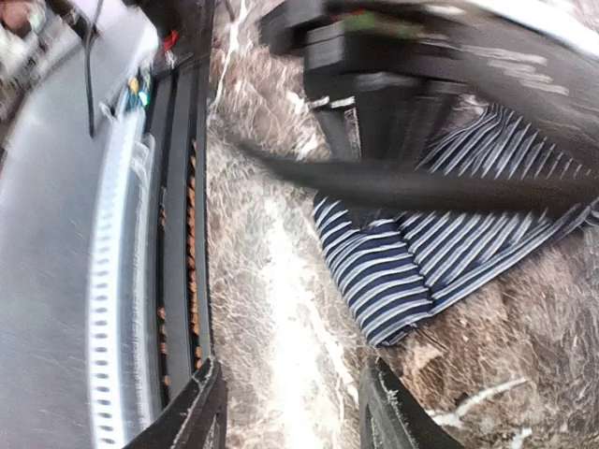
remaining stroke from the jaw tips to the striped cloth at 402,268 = 3 inches
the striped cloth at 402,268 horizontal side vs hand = Right
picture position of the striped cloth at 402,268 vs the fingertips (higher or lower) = Higher
